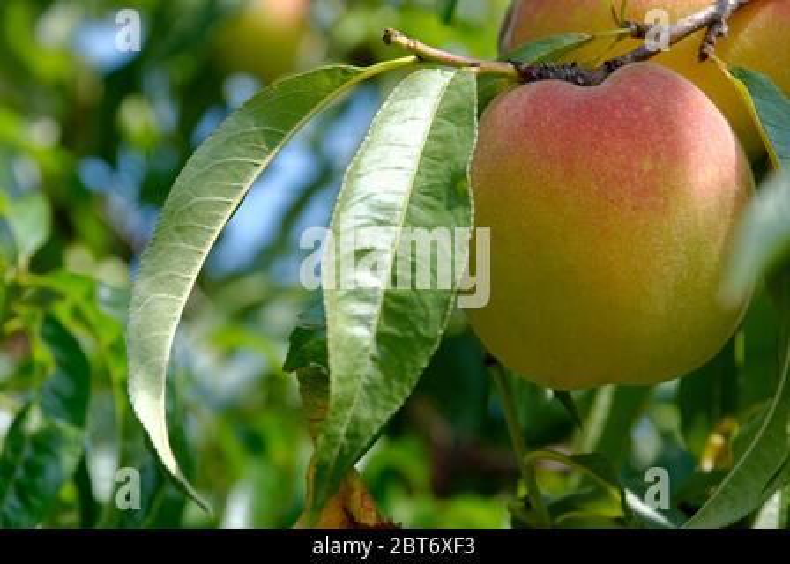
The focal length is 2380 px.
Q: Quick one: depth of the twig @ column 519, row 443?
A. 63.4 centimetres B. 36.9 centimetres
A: A
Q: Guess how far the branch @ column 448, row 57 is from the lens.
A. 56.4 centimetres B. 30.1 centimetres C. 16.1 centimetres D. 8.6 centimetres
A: A
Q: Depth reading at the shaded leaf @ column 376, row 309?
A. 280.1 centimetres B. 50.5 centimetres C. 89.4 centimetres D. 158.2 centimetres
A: B
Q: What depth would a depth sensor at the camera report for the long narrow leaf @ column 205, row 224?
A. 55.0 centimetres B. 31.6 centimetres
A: A
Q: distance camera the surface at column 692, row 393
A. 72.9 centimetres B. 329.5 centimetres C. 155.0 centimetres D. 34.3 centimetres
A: A
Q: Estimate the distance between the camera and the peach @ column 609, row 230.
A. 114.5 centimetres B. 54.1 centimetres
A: B
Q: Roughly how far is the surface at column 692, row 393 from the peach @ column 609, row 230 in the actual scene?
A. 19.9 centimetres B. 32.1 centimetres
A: A
